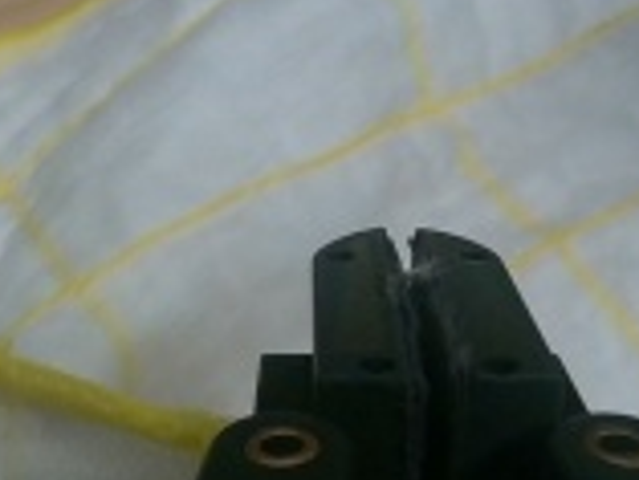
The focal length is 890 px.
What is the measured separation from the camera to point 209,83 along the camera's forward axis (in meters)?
0.21

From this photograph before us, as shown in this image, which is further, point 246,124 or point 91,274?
point 246,124

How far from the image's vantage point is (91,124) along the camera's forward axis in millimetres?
199

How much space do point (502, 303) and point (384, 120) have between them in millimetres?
117

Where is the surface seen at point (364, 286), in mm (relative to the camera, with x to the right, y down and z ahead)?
(5, 5, 99)

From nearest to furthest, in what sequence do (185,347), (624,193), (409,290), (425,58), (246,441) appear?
(246,441) < (409,290) < (185,347) < (624,193) < (425,58)

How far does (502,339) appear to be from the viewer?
0.09 meters

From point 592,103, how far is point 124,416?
13.1cm

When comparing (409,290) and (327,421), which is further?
(409,290)

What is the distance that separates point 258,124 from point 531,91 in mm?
66

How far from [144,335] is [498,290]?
3.63 inches

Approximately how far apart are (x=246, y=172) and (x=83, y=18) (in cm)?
6.3

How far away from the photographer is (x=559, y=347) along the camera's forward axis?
0.566ft

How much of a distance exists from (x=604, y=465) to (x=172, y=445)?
0.10 meters

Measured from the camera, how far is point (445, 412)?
0.08 meters

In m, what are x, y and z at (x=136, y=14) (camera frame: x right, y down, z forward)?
(-0.045, -0.055, 0.220)

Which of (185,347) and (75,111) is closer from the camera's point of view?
(185,347)

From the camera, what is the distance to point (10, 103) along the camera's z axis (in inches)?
7.93

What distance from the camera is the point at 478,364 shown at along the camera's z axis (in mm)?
81

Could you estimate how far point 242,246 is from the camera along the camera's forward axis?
183mm

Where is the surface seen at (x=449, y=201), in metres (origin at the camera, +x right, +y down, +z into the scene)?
(0.028, -0.008, 0.192)

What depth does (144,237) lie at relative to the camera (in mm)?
182

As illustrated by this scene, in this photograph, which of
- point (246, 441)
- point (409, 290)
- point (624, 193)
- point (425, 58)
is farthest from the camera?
point (425, 58)
